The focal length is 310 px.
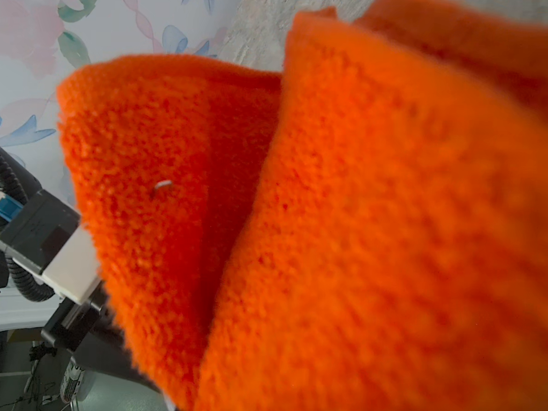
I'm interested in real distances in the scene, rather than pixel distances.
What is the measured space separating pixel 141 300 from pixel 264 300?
24mm

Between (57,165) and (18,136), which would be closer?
(18,136)

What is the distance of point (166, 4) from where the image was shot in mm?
636

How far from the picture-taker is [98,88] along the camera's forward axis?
0.06 m

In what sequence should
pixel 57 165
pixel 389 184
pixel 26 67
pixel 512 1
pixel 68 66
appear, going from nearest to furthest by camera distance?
1. pixel 389 184
2. pixel 512 1
3. pixel 26 67
4. pixel 68 66
5. pixel 57 165

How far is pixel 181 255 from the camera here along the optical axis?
6.2 centimetres

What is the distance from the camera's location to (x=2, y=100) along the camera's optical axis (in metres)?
0.50

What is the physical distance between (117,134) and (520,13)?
0.41 metres

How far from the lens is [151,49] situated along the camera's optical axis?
646 mm

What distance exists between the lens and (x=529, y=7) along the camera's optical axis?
332mm

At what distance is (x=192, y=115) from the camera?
0.217ft

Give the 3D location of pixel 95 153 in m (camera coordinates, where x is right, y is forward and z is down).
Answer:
(-0.036, 0.057, -0.010)

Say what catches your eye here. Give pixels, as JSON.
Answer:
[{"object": "cloth", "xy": [398, 239]}]

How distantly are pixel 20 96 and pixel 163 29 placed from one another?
12.56 inches

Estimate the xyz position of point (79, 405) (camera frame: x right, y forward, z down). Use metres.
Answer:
(-0.537, 0.777, 0.516)

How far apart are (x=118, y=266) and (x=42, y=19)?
0.68m

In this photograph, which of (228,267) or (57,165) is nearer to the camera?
(228,267)

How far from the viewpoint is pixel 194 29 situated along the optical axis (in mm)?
692
